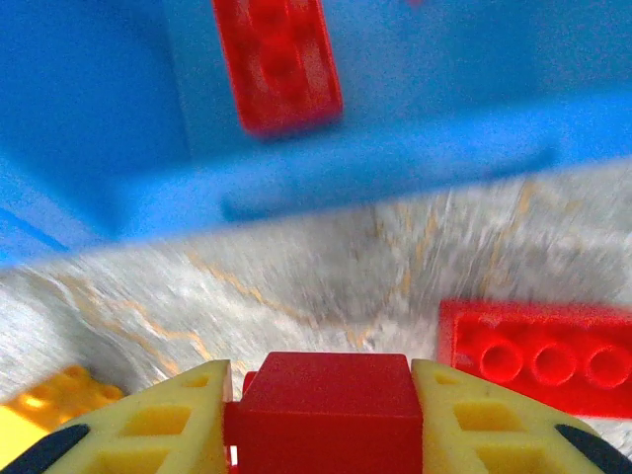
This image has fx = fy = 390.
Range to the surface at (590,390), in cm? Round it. 12
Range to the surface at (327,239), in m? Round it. 0.14
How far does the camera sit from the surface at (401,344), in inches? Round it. 6
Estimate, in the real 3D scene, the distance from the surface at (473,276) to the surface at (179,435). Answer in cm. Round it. 11
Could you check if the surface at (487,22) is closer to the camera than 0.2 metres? Yep
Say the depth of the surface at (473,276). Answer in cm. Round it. 14
